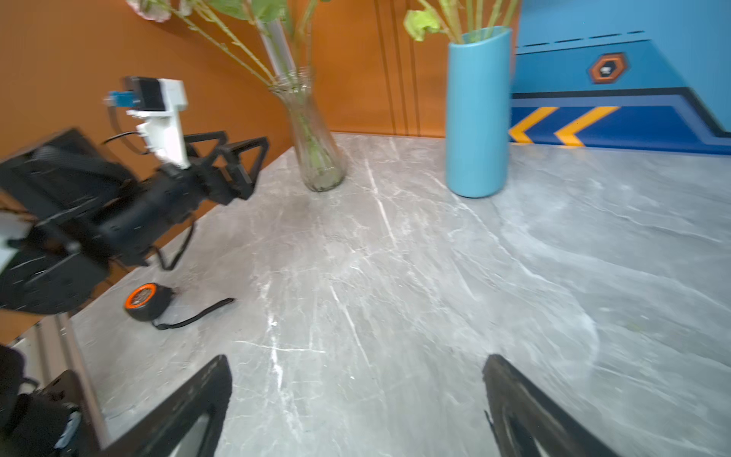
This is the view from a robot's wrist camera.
more remote of the surface at column 658, row 171 and the surface at column 52, row 264:
The surface at column 658, row 171.
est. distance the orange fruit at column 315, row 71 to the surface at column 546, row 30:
Not in frame.
foreground pick, the surface at column 213, row 335 vs the surface at column 209, row 52:
The surface at column 213, row 335.
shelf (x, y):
Not in view.
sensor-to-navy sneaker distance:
Not visible.
tape measure pixel:
column 144, row 301
